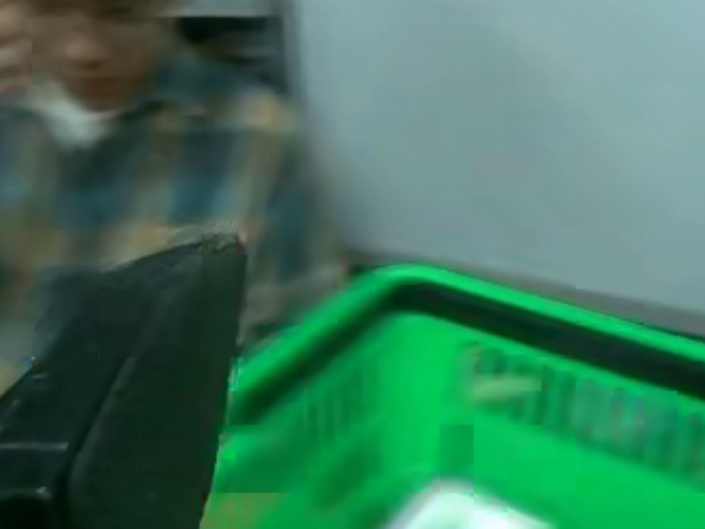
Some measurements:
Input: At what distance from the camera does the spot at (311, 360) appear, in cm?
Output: Roughly 43.9 centimetres
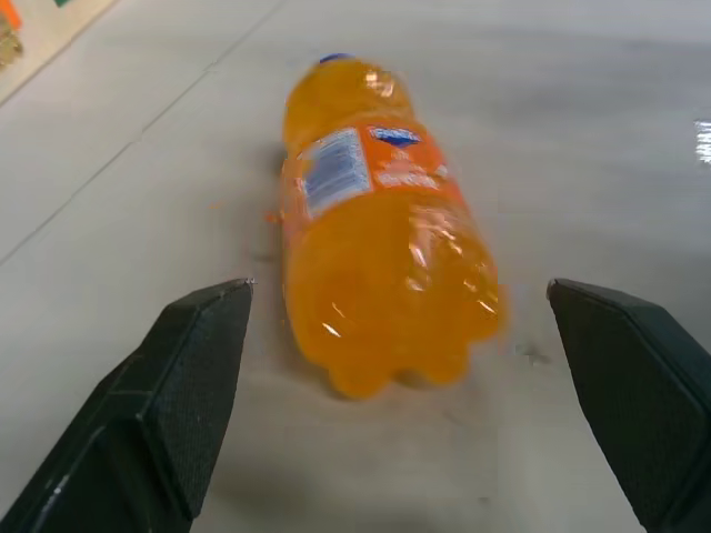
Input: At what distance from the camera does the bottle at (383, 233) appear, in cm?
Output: Roughly 10.9 centimetres
